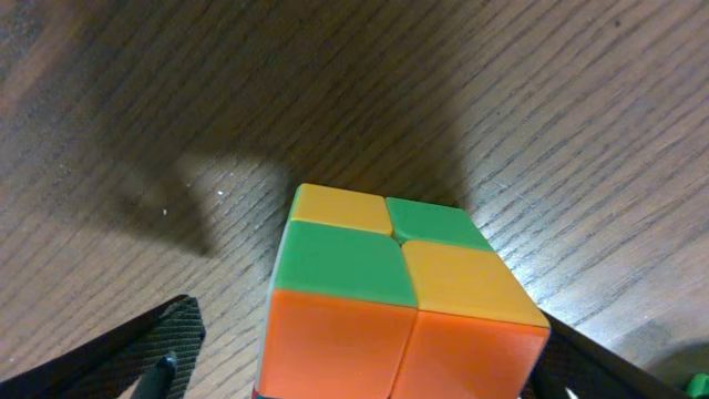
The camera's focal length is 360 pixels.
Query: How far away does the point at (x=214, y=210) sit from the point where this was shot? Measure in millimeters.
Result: 106 millimeters.
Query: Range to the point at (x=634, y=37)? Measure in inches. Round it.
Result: 4 inches.
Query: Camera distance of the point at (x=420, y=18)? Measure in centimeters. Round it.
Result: 9 centimeters.
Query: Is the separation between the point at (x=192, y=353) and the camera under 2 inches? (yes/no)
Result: No.
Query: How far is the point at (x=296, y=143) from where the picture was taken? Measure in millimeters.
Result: 99 millimeters.
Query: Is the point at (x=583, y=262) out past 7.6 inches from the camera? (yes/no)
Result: No.
